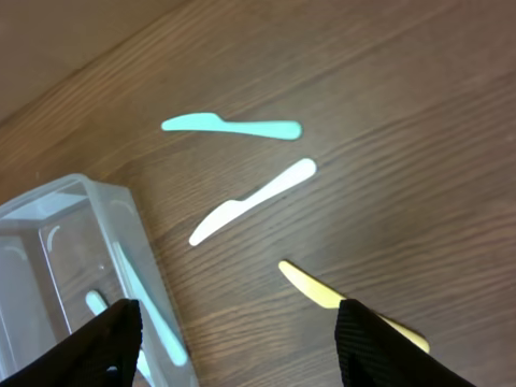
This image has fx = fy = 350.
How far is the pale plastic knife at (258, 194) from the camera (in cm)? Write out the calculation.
Real size ~ 17.1 cm
Endpoints: (191, 234), (313, 162)
Apparent size = sqrt((313 - 191)**2 + (234 - 162)**2) = 142 px
Depth = focal length * real size / apparent size = 350 * 17.1 / 142 = 42.1 cm
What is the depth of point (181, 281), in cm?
43.9
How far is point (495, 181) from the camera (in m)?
0.348
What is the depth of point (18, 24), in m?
0.379
